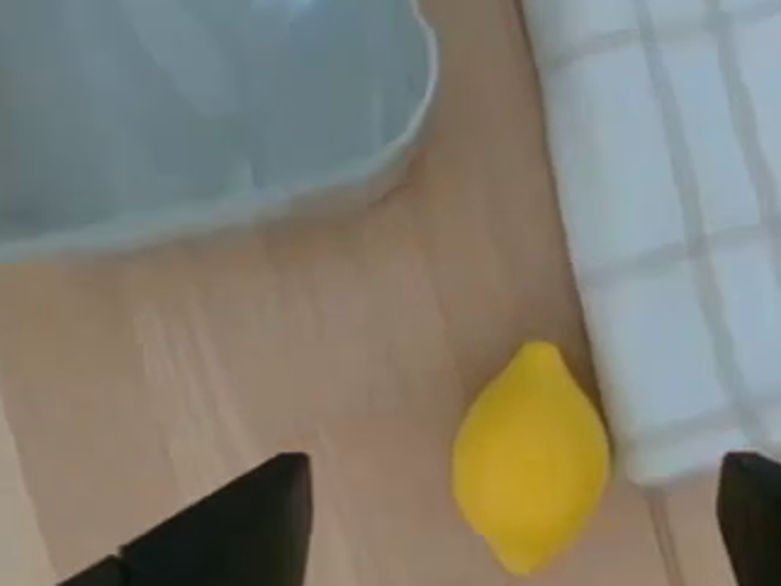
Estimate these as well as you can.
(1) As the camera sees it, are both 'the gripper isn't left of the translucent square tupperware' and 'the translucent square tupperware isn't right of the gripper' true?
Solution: Yes.
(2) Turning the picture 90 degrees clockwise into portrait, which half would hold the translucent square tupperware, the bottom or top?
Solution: Top.
